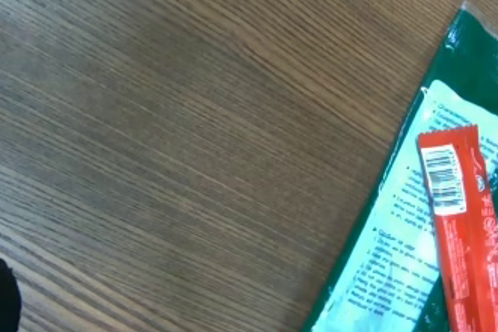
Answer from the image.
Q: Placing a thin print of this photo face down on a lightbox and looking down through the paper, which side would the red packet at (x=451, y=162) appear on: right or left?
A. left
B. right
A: A.
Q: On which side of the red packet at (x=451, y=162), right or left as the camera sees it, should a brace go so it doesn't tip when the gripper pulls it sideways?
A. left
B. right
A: A.
